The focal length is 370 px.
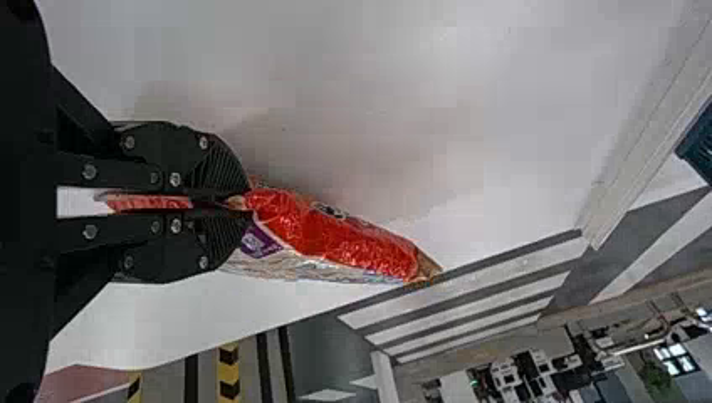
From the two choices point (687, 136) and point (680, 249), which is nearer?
point (687, 136)

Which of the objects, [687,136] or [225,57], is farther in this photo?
[687,136]

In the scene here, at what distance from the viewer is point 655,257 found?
417.7 centimetres

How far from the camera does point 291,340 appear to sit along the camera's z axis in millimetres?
3364

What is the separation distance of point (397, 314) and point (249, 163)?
3425 mm

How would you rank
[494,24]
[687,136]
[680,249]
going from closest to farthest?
[494,24] < [687,136] < [680,249]

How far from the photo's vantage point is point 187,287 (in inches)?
16.66

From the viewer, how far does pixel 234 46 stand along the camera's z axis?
8.07 inches

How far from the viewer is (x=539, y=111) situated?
1.050ft

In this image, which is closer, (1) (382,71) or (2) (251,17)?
(2) (251,17)

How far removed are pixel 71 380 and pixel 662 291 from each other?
23.860 feet

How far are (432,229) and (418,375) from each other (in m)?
7.186

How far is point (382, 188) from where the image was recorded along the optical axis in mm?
358

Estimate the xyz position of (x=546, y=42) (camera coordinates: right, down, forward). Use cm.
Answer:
(13.3, -11.3, 26.0)

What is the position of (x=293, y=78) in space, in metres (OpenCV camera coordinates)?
(-0.044, -0.078, 0.232)

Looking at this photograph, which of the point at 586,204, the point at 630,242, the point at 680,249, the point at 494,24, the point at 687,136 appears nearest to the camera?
the point at 494,24

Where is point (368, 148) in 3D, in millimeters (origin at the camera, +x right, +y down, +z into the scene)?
(6, -43, 306)

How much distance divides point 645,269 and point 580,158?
17.833ft

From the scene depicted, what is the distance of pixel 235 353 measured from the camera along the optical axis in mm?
2280

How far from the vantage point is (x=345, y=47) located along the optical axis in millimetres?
225

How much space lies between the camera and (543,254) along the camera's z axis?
3.073 metres

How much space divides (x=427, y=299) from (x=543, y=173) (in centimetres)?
310.3

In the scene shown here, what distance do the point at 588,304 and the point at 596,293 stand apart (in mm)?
755
